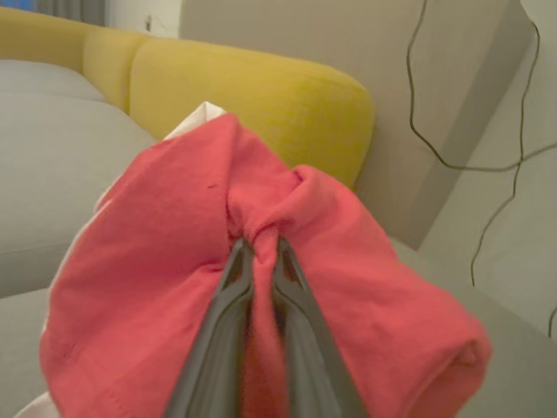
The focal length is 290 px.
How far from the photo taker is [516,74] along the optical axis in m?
0.644

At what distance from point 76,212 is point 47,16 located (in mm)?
2034

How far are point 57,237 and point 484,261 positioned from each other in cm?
90.4

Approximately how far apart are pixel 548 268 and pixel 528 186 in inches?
7.27

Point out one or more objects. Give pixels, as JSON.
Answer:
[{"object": "garment", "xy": [150, 262]}, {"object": "pinched pleat", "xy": [260, 244]}]

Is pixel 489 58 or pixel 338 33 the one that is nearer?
pixel 489 58

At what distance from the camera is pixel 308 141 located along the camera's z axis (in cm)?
56.6

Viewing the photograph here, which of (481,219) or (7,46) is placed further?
(7,46)

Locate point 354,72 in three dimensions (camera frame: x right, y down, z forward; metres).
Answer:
(0.195, -0.352, 0.730)

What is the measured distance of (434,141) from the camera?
2.023ft

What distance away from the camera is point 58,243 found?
399 mm

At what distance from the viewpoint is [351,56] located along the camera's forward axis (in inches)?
28.92

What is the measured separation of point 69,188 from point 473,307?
71.8 cm

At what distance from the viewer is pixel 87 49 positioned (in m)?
1.621

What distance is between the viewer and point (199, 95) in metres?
0.742

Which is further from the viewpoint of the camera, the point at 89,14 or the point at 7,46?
the point at 89,14

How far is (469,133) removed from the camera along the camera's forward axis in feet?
2.078

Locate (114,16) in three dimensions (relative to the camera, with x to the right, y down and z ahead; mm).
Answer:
(-1294, -1520, 2059)
